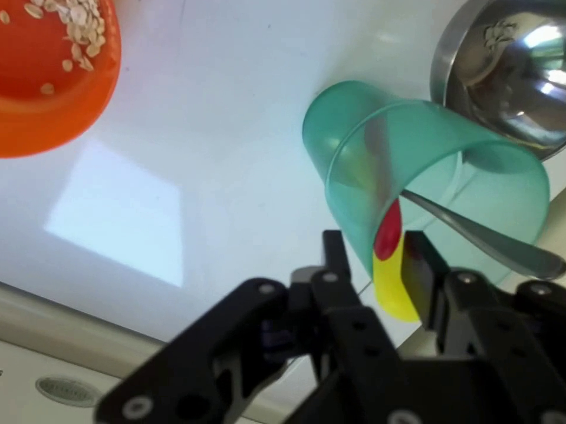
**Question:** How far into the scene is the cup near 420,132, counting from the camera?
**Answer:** 183 mm

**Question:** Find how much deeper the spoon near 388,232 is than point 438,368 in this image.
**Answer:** 83 mm

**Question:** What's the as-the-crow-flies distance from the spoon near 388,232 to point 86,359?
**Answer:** 283 mm

